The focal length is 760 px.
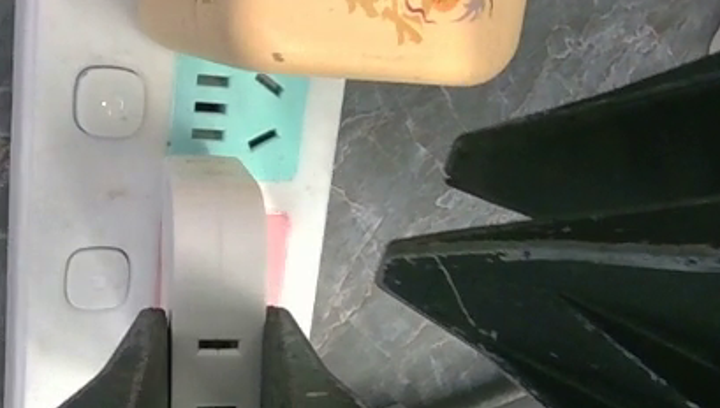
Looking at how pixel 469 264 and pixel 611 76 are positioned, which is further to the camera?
pixel 611 76

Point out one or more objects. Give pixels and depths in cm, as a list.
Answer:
- white plug (215, 229): 13.1 cm

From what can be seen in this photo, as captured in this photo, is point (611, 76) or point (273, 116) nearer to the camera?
point (273, 116)

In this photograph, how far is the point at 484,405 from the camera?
0.934 feet

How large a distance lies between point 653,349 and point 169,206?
0.291 feet

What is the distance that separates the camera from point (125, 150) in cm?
16.5

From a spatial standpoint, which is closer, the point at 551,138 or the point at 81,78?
the point at 81,78

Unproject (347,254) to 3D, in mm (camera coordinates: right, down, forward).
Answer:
(-5, 16, 241)

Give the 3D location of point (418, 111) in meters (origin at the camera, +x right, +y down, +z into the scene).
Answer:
(0.016, -0.028, 0.240)

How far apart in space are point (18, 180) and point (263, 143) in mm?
57

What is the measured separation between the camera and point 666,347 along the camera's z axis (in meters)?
0.143

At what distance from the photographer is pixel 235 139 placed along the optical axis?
0.176 m

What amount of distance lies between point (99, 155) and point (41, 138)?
13 mm

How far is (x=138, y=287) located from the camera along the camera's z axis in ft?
0.568

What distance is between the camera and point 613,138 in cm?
17.8

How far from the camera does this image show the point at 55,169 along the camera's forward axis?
0.159m

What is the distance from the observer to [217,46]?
0.120m
